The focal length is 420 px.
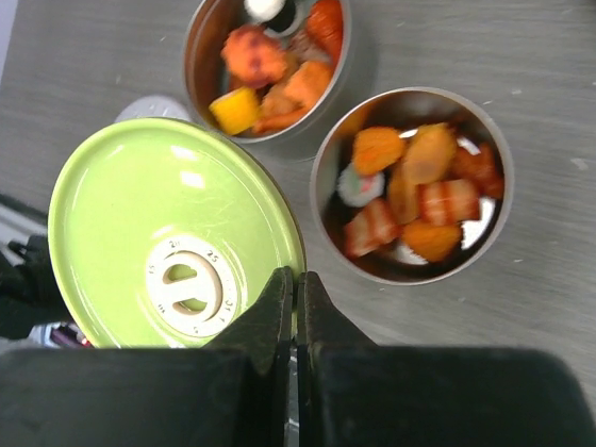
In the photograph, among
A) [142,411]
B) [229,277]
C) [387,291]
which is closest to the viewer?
[142,411]

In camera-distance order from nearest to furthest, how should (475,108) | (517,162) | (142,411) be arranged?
1. (142,411)
2. (475,108)
3. (517,162)

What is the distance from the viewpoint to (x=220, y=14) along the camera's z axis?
12.91 inches

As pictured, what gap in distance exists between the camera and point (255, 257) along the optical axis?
0.151 m

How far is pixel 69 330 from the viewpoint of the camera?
46.2 centimetres

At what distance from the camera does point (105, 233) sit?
0.564 ft

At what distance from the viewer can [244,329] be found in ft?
0.296

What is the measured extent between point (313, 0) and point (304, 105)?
0.092 metres

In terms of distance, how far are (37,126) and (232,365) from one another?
1.894 ft

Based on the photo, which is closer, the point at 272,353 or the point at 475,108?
the point at 272,353

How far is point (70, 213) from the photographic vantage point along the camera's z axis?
17.4 centimetres

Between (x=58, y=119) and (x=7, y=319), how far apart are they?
0.819ft

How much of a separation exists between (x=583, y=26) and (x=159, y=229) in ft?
0.931

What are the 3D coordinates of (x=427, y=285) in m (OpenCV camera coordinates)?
(0.092, 0.044, 0.294)

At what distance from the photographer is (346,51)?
0.858ft

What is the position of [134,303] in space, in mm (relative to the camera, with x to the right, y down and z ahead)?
(-69, 34, 176)

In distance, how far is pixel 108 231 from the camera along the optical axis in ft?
0.561

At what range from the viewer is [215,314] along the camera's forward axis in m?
0.164

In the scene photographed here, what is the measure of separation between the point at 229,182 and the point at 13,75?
54.9 cm

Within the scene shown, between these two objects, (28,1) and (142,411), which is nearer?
(142,411)

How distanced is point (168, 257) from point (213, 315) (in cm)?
2.9

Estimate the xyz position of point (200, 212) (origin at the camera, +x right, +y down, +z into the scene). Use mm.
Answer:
(-36, -4, 155)

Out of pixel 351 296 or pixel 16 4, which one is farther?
pixel 16 4
